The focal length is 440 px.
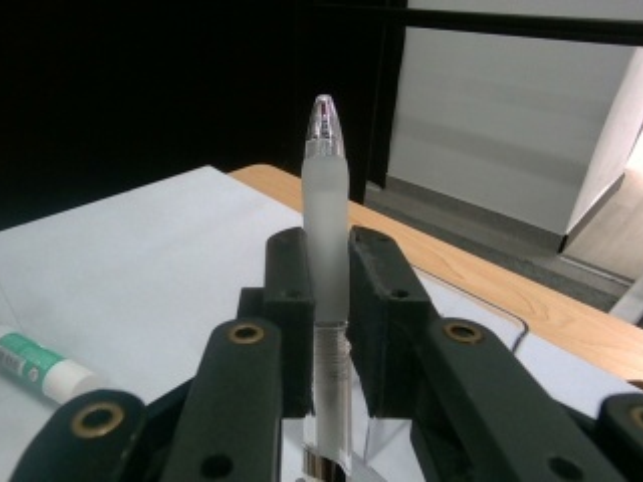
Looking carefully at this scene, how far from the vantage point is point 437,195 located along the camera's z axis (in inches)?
72.76

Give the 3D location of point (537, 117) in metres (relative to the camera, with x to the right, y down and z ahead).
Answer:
(0.711, -0.409, 1.495)

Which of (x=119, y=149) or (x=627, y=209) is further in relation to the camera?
(x=627, y=209)

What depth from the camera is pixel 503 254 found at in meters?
1.620

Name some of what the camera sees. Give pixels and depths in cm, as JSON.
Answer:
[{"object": "pen", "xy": [324, 242], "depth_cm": 9.6}]

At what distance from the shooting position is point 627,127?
167.5cm

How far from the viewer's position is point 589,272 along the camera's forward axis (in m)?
1.545

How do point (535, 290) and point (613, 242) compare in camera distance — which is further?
point (613, 242)

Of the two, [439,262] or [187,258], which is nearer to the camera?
[187,258]

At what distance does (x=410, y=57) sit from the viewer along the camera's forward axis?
168.2 cm

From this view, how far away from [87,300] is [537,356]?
1.201ft

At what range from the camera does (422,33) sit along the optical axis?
1615 mm

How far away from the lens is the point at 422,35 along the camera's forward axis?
162.0 centimetres

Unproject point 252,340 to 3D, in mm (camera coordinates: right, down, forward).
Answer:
(-11, 16, 68)

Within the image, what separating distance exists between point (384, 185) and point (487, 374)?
6.466ft

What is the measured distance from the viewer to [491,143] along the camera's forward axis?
1.624m

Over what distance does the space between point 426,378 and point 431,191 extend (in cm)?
185.2

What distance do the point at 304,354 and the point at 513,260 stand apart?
165.6 cm
